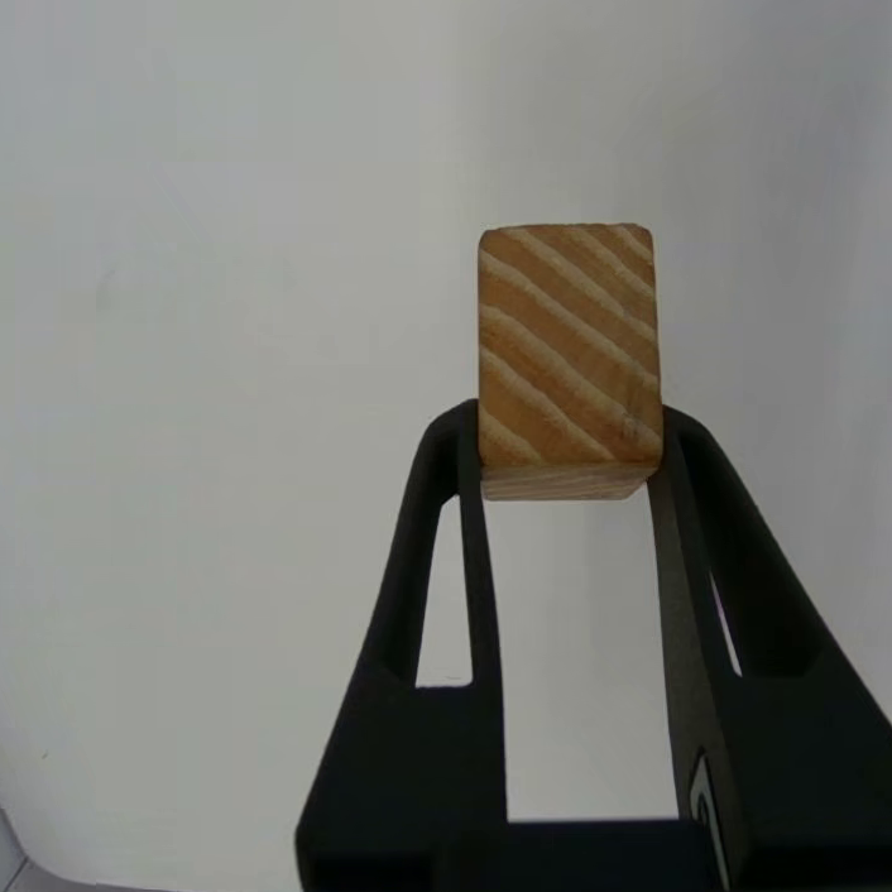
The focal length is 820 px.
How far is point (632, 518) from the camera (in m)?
0.31
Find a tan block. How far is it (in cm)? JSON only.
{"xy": [570, 399], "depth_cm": 11.0}
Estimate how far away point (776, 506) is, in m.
0.30
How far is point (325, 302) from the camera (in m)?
0.28
